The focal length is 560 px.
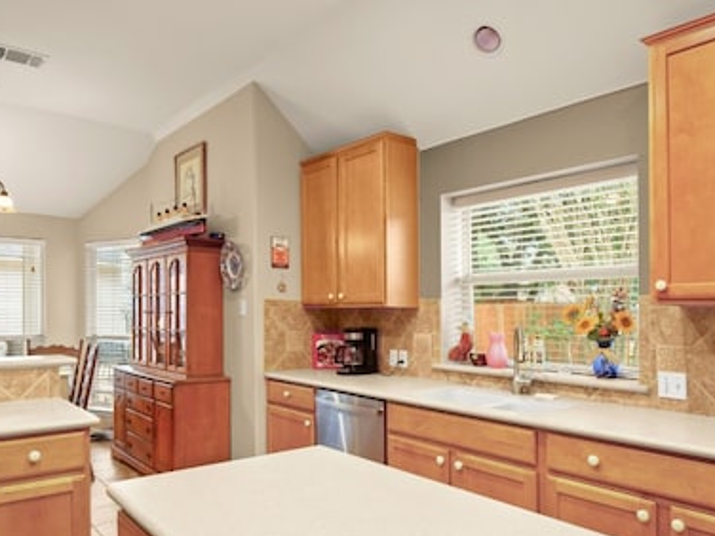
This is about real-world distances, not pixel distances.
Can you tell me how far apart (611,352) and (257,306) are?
2.29 m

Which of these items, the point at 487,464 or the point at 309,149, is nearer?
the point at 487,464

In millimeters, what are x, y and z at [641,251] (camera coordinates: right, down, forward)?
(1363, -66, 2881)

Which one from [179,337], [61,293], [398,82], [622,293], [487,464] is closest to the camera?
[487,464]

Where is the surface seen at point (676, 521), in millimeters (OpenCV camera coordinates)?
(1087, 878, 1975)

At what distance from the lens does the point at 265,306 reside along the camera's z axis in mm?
4075

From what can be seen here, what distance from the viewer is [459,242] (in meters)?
3.83

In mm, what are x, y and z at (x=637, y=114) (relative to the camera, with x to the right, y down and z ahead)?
(1328, -720, 2904)

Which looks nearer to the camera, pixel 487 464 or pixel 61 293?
pixel 487 464

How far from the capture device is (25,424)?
204 cm

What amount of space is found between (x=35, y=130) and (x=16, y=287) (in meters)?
2.05

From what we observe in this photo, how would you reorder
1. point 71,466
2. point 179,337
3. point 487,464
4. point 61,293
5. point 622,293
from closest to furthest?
point 71,466, point 487,464, point 622,293, point 179,337, point 61,293

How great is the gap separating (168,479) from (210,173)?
142 inches

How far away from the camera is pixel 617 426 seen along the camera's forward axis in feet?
7.47

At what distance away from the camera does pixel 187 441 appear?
12.9 ft

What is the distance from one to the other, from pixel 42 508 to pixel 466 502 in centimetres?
171

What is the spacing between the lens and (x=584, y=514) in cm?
222

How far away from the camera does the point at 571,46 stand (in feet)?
9.57

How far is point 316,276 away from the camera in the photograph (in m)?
4.21

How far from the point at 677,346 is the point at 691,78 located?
1137 mm

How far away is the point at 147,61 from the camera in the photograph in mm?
3918

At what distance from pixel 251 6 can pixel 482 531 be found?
3.06 metres

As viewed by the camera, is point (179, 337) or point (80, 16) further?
point (179, 337)
